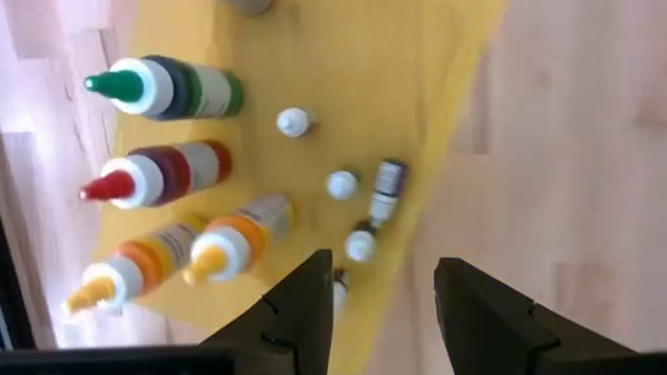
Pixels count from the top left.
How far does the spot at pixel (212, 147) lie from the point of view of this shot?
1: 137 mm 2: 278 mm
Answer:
2
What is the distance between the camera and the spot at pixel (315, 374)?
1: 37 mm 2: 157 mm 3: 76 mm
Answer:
3
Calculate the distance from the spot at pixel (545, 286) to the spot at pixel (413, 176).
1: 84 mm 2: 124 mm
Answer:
2
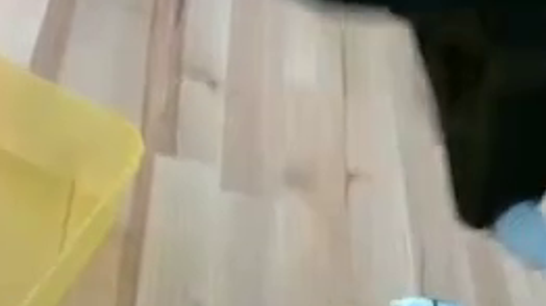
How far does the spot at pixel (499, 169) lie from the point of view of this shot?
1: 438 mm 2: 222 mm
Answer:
2
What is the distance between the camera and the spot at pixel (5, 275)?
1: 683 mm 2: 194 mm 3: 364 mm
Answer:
3
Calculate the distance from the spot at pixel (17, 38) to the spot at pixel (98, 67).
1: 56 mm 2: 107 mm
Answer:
1
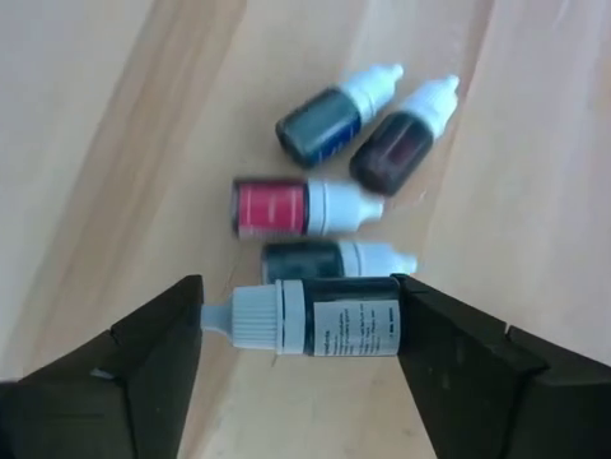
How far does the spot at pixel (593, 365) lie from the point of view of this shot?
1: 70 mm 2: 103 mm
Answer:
1
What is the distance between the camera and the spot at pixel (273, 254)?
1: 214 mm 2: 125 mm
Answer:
2
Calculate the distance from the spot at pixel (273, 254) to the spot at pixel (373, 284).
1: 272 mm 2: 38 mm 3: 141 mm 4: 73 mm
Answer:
2
